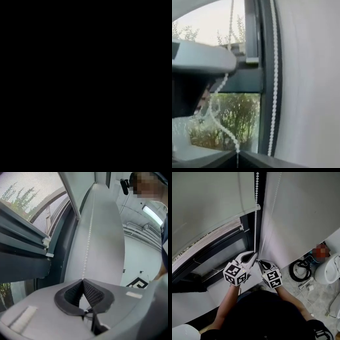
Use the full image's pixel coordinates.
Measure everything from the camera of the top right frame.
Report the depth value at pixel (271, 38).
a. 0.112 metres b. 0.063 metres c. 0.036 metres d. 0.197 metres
d.
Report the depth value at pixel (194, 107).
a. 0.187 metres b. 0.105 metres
b.
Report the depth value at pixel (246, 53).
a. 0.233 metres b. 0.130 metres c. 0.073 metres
a.
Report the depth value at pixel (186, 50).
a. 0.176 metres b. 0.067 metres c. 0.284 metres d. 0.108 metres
b.
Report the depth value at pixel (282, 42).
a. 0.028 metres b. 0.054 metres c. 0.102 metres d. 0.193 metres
d.
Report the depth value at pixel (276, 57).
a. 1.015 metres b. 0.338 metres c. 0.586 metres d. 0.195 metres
d.
